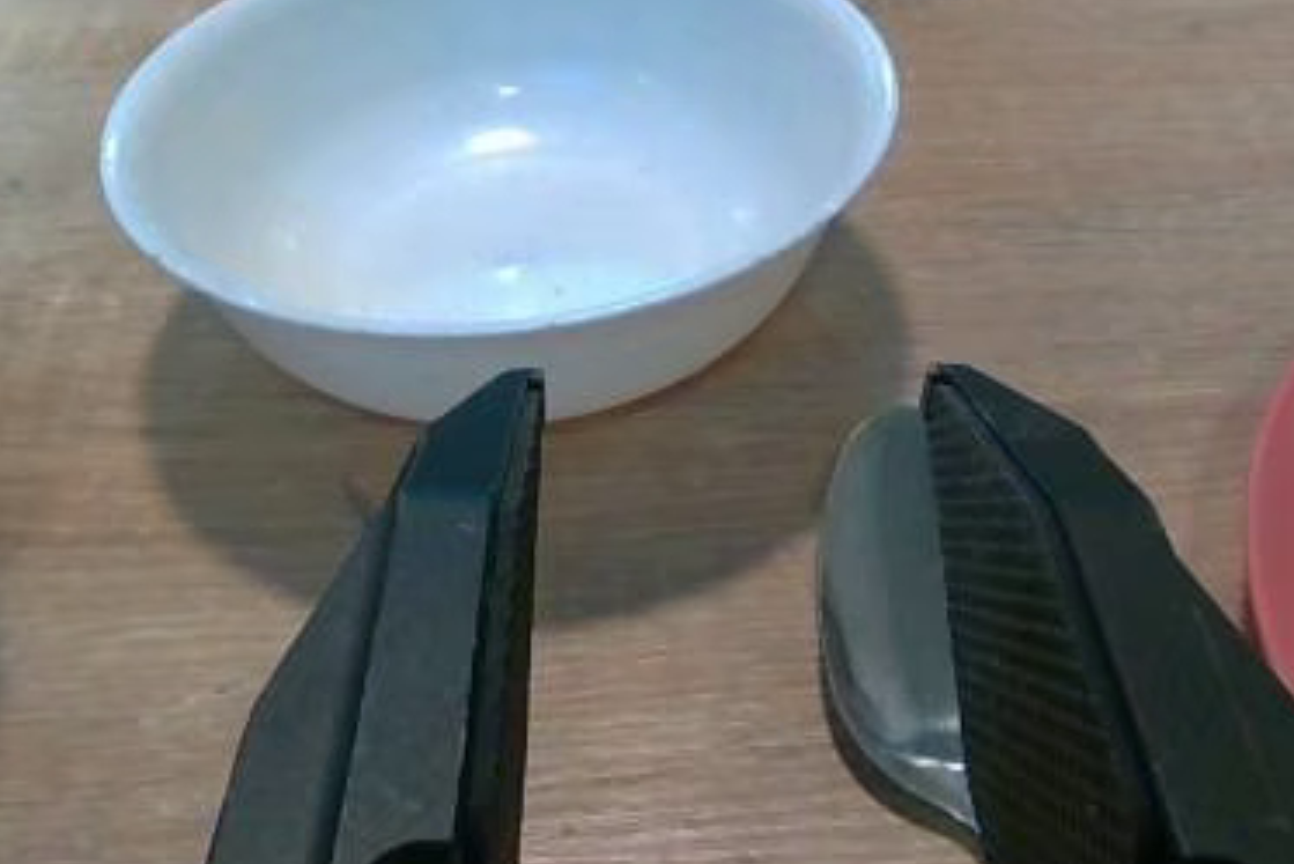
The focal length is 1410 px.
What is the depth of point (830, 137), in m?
0.282
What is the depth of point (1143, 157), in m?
0.337
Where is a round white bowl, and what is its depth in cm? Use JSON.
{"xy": [504, 150], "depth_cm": 33.6}
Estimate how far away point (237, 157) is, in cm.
30.2
